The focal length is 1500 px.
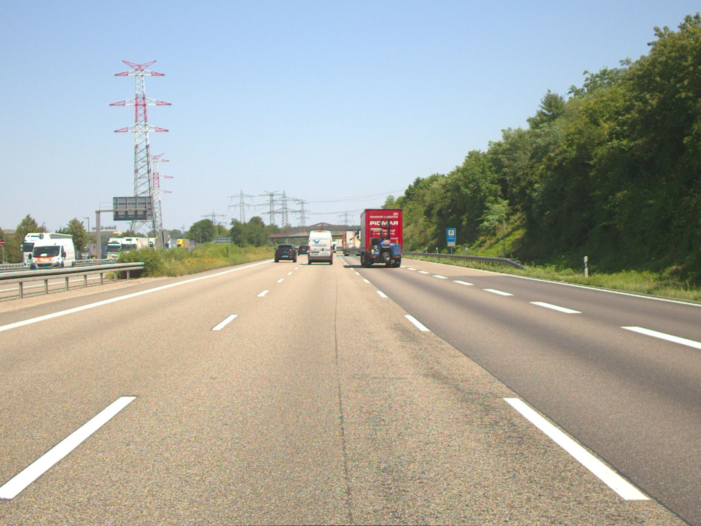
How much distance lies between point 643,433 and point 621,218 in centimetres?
6232

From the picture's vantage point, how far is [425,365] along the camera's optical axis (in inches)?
777

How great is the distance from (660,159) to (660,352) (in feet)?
163

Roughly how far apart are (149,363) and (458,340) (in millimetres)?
6767

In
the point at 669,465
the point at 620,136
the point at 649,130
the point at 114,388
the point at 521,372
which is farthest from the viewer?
the point at 620,136

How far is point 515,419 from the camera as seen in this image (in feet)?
44.6

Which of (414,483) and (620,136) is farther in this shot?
(620,136)

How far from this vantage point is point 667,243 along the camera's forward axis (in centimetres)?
6415

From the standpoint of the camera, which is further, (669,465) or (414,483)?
(669,465)

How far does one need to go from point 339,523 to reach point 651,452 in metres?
3.79

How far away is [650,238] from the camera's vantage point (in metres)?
66.3

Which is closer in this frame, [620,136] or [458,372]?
[458,372]

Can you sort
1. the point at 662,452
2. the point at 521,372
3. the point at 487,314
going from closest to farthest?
the point at 662,452 → the point at 521,372 → the point at 487,314

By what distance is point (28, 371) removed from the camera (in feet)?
60.6

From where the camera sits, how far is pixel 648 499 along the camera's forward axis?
30.4ft

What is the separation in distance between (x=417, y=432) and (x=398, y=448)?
2.74 feet

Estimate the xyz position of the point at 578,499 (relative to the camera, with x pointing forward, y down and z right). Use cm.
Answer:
(928, 145, 140)

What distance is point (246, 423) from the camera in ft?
43.1

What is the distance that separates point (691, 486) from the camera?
974 cm

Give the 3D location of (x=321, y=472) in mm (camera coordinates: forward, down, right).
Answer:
(10321, 1432, -197)

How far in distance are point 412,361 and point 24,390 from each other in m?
6.02

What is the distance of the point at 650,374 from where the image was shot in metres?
18.1

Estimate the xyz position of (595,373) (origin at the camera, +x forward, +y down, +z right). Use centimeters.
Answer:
(1848, 135, 301)
